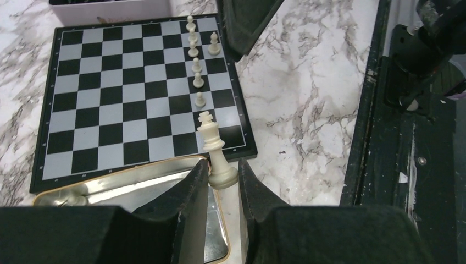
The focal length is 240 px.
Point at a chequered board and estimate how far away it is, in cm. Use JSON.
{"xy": [120, 124], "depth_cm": 32.5}
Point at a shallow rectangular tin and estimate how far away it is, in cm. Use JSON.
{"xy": [130, 187], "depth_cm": 29.4}
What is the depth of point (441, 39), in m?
0.319
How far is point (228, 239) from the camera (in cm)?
27.0
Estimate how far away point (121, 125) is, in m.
0.324
